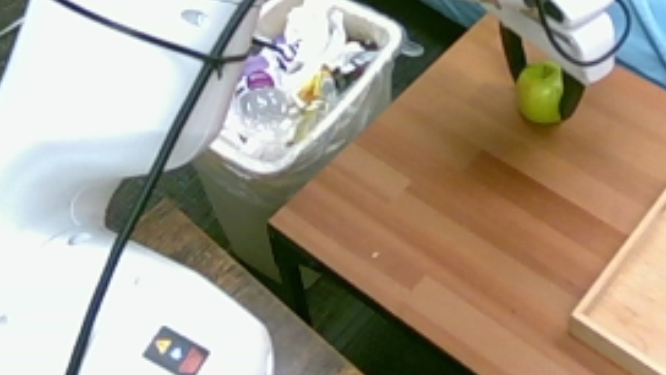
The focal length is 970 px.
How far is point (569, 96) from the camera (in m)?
1.098
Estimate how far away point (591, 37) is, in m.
1.001
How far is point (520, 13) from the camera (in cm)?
108.8
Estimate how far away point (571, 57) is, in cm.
103.5
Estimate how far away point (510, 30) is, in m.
1.143
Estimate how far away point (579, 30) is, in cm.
99.6
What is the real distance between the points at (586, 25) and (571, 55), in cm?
4.6
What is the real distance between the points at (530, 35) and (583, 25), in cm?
10.3
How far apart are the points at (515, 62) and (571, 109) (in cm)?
9.4
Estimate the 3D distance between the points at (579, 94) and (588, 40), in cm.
12.4
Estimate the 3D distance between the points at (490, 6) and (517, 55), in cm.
7.1
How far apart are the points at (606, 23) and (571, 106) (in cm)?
14.5
